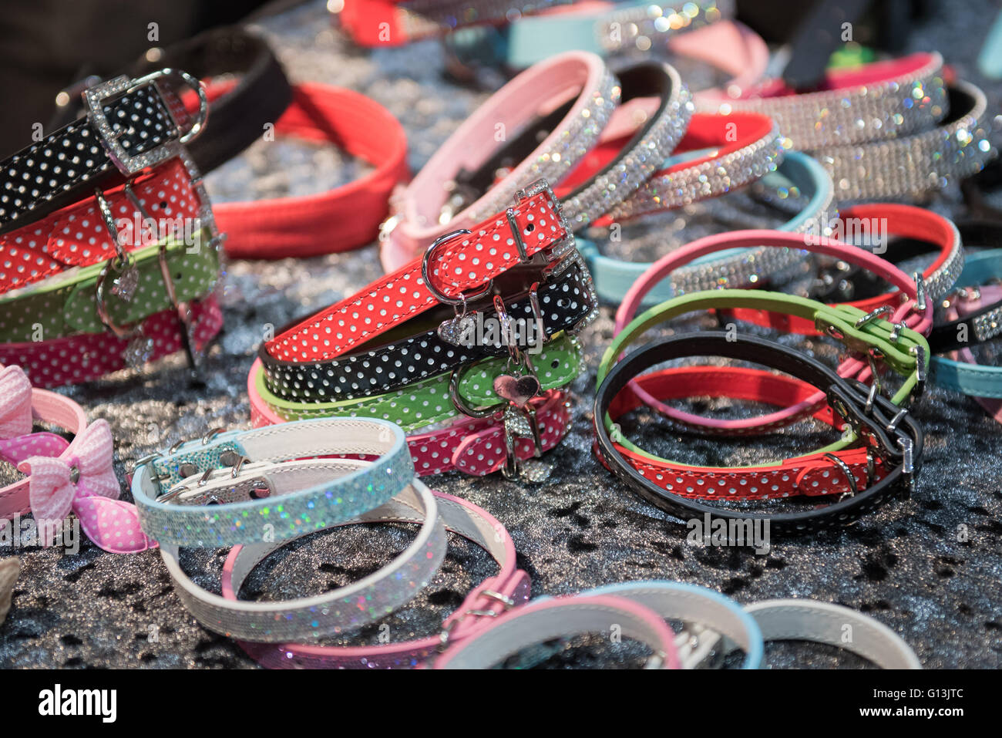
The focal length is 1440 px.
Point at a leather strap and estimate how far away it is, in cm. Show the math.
Location: (771, 480)
Opposite edges: (597, 425), (919, 464)
Size in the image = sqrt((919 - 597)**2 + (464 - 425)**2) = 324 px
Real size ~ 9.4 cm
Depth = focal length * real size / size in the image = 1440 * 9.4 / 324 = 41.8 cm
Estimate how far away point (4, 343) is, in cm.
47.5
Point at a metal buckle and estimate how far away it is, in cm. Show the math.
Location: (112, 136)
Opposite edges: (94, 127), (207, 109)
Size in the image = sqrt((207 - 94)**2 + (127 - 109)**2) = 114 px
Real size ~ 3.5 cm
Depth = focal length * real size / size in the image = 1440 * 3.5 / 114 = 44.2 cm
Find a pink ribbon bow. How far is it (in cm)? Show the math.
Location: (84, 493)
Opposite edges: (54, 456), (133, 553)
Size in the image = sqrt((133 - 54)**2 + (553 - 456)**2) = 125 px
Real size ~ 3.6 cm
Depth = focal length * real size / size in the image = 1440 * 3.6 / 125 = 41.5 cm
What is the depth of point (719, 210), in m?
0.590
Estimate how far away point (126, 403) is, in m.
0.486
